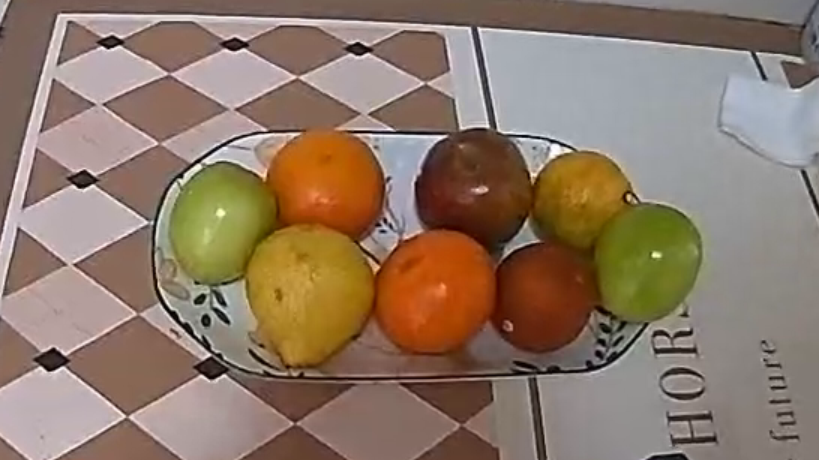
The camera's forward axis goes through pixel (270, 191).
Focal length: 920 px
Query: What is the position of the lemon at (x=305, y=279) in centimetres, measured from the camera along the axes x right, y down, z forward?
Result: (1.0, 3.4, 42.3)
